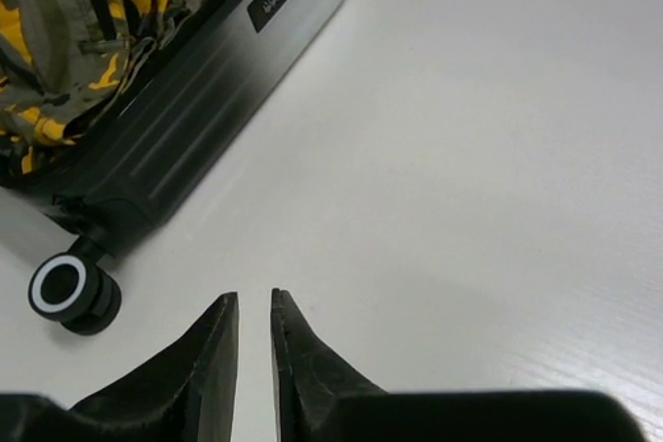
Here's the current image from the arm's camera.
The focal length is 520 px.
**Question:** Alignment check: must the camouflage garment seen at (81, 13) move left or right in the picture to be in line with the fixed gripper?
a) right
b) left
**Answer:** a)

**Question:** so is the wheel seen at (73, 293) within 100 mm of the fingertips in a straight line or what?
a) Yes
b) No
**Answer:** b)

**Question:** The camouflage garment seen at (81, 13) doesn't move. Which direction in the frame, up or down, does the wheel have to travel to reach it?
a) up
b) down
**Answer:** a)

